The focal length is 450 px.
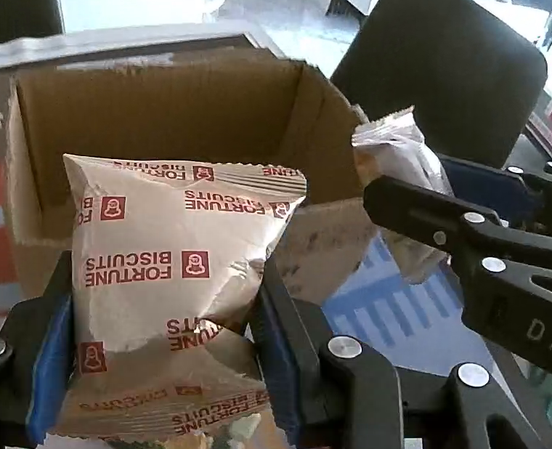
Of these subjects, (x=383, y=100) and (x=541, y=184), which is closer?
(x=541, y=184)

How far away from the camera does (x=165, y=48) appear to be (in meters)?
0.58

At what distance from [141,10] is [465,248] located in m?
1.47

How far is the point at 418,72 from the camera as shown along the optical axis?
761 millimetres

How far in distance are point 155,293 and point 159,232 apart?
1.5 centimetres

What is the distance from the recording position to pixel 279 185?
0.12 meters

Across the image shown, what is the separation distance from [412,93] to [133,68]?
2.038 feet

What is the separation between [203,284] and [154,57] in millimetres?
544

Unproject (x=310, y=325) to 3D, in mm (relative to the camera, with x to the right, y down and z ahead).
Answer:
(8, 22, 95)

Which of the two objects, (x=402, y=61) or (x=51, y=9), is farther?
(x=402, y=61)

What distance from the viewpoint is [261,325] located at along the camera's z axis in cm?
10.1

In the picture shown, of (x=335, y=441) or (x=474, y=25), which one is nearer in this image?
(x=335, y=441)

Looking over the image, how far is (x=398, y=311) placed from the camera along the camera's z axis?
40.2 cm

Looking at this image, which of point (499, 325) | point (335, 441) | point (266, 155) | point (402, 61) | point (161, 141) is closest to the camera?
point (335, 441)

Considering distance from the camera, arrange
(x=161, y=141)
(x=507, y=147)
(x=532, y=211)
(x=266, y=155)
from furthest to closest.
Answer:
(x=507, y=147) > (x=266, y=155) > (x=161, y=141) > (x=532, y=211)

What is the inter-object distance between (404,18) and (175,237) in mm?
808

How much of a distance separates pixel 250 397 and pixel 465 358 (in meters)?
0.34

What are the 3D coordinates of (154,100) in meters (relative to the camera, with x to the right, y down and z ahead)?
(-0.090, -0.092, 0.314)

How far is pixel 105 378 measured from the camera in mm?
92

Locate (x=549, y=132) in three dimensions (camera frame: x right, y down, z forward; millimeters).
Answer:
(1281, -341, 1742)

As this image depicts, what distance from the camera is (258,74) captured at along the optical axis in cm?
33.4

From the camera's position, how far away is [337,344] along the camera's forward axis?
86mm

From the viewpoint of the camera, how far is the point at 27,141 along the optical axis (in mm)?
295
